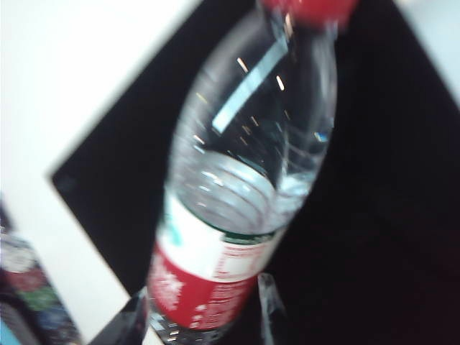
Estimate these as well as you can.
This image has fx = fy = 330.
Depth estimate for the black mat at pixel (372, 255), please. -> 17.4 centimeters.
